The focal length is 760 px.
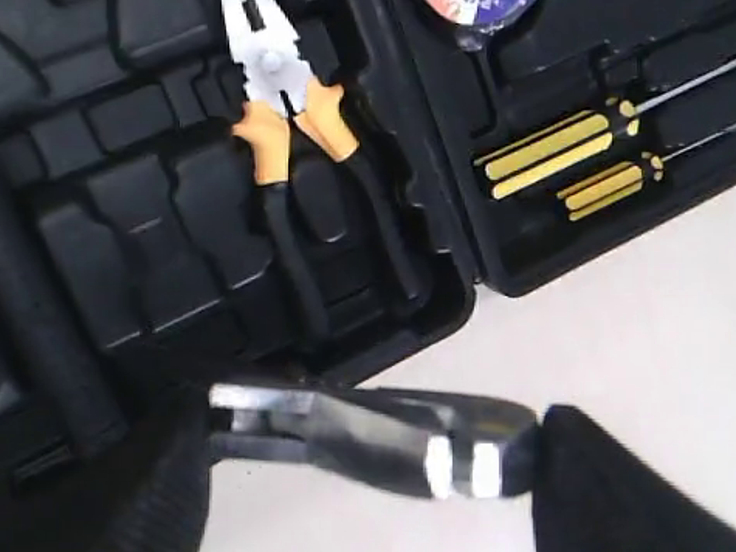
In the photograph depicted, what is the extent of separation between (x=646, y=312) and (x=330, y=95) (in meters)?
0.199

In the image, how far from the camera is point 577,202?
32.5 cm

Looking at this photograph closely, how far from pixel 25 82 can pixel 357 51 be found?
4.44 inches

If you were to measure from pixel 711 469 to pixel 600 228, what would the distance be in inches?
6.47

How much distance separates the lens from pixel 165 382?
275 millimetres

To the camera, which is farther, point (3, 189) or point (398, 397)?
point (3, 189)

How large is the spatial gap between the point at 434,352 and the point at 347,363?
61 millimetres

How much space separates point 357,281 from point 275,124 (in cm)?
6.8

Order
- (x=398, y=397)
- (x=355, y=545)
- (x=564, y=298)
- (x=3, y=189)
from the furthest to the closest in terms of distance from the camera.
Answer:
(x=564, y=298) > (x=3, y=189) > (x=398, y=397) > (x=355, y=545)

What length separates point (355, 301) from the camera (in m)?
0.299

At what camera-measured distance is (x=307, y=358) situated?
11.59 inches

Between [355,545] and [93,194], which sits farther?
[93,194]

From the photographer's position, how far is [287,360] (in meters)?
0.293

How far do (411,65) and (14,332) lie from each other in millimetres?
170

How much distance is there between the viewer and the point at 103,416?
10.63 inches

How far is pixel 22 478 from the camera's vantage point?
0.878ft

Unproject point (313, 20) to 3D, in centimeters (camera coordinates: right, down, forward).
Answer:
(-1.9, -9.1, 27.2)

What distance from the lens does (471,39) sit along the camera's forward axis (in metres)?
0.288

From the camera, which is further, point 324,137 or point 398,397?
point 324,137

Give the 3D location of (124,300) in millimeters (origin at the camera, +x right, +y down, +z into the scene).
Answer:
(-85, 8, 265)

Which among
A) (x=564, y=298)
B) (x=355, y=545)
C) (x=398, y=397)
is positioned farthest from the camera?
(x=564, y=298)

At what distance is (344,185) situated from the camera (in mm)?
288

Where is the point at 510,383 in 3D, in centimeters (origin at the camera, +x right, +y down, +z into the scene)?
(6.6, 5.0, 35.6)
